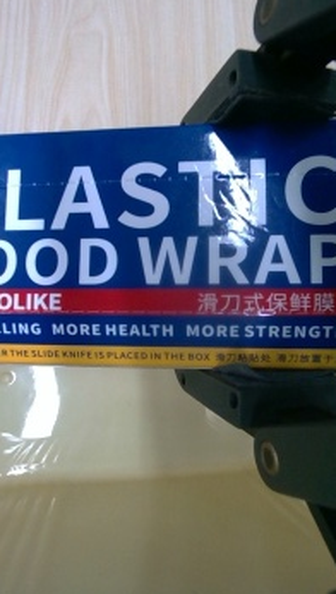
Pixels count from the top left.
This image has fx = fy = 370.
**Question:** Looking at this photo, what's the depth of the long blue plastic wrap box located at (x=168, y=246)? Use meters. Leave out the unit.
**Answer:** 0.082

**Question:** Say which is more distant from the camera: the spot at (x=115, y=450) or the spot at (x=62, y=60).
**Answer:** spot at (x=62, y=60)

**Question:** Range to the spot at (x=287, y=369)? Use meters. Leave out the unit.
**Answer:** 0.077

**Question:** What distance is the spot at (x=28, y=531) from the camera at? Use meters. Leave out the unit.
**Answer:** 0.194

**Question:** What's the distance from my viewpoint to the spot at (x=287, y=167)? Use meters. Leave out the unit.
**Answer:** 0.078

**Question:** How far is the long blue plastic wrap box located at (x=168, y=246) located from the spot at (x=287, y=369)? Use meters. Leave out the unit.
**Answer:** 0.036

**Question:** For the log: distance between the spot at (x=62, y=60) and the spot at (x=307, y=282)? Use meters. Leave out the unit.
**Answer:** 0.324

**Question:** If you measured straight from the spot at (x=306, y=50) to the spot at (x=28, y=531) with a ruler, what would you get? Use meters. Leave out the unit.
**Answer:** 0.231

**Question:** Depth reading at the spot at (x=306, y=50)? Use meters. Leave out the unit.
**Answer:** 0.067

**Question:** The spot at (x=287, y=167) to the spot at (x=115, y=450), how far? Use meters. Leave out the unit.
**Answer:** 0.235

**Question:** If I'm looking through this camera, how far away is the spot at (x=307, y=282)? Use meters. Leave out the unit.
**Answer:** 0.076

